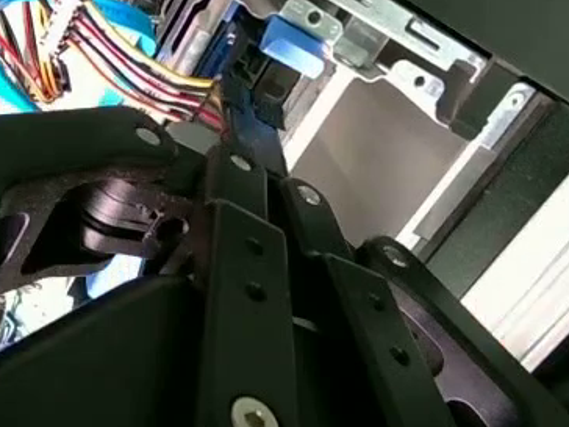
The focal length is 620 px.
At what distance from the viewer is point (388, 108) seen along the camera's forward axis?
0.862 ft

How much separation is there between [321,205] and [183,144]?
0.031m

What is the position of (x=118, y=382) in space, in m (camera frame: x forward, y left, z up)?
(0.070, 0.019, -0.019)

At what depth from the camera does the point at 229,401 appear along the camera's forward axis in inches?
2.61

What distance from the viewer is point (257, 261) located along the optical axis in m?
0.091

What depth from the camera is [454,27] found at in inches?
6.01

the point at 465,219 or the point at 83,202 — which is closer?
the point at 83,202

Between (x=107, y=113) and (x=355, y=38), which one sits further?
(x=355, y=38)

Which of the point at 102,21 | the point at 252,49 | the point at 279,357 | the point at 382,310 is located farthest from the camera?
the point at 252,49

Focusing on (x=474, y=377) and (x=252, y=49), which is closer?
(x=474, y=377)

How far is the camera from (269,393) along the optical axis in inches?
2.77

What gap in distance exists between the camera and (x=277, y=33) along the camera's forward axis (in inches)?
6.14

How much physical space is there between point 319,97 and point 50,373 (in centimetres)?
12.5

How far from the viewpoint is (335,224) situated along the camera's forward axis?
126 millimetres

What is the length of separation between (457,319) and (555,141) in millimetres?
81

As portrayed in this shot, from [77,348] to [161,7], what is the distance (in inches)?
8.35

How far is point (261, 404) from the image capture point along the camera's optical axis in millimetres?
68

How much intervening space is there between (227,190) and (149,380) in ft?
0.146

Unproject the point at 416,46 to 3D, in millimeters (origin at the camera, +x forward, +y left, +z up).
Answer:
(158, -33, 42)

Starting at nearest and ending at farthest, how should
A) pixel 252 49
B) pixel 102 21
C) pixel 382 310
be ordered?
pixel 382 310, pixel 102 21, pixel 252 49

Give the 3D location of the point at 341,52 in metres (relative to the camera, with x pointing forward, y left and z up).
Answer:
(0.171, -0.016, 0.044)

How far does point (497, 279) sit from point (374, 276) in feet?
1.178

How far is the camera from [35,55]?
230 millimetres
